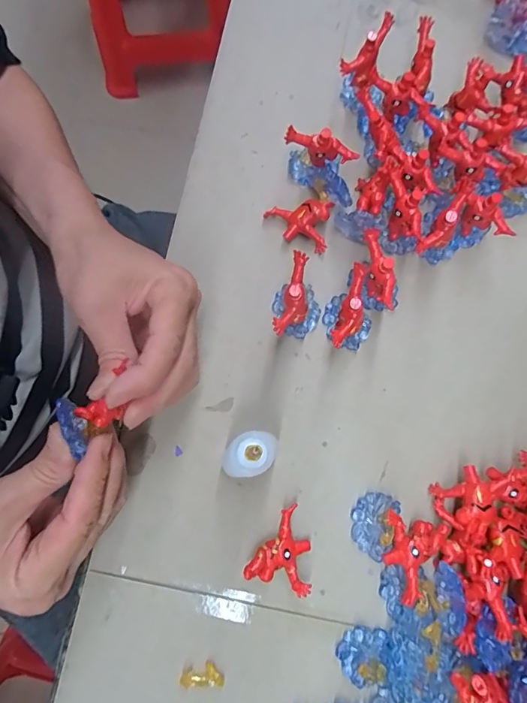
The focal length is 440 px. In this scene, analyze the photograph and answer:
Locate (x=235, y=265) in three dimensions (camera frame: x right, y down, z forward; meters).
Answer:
(-0.020, -0.062, 0.318)

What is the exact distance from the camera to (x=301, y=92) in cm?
34.8

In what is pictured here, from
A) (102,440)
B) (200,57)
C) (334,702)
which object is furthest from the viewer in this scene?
(200,57)

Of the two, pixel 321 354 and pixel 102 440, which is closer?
pixel 102 440

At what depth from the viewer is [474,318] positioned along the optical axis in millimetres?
312

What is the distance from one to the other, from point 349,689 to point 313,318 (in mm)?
224

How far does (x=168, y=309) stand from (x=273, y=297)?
4.07 inches

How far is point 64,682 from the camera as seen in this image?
0.255 metres

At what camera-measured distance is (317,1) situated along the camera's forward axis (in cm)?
36.9

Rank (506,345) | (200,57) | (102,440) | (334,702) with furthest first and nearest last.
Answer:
(200,57), (506,345), (334,702), (102,440)

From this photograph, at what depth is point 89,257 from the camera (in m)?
0.231

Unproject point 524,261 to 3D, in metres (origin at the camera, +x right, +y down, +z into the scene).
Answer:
(0.189, -0.065, 0.321)

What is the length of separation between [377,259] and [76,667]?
0.987ft

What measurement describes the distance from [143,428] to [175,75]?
1152mm

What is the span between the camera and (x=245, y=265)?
31.8cm

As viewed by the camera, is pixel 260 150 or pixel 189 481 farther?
pixel 260 150

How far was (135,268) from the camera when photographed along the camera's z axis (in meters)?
0.233

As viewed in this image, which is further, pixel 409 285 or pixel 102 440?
pixel 409 285

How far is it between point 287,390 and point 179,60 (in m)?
1.137

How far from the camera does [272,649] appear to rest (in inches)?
10.33

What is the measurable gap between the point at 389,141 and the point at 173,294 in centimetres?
17.7

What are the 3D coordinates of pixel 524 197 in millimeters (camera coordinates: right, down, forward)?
(190, -112, 322)

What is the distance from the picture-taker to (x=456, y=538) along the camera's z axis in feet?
0.867
